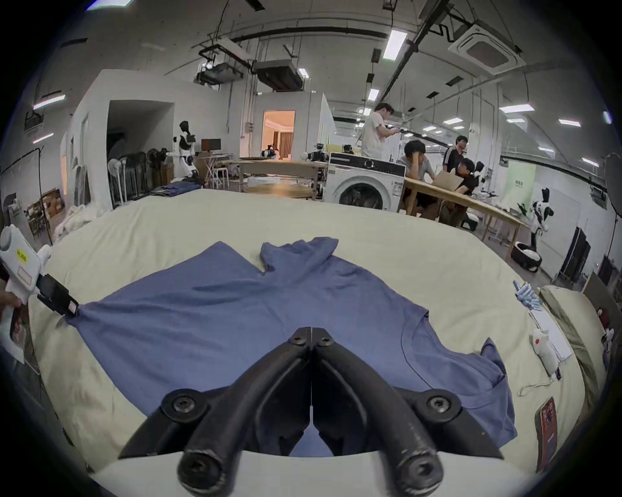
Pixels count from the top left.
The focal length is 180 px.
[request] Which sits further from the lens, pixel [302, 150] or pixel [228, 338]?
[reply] pixel [302, 150]
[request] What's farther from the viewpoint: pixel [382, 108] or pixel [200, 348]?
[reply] pixel [382, 108]
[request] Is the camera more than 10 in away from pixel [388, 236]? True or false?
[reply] true
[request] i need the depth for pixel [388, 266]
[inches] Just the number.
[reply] 16.2
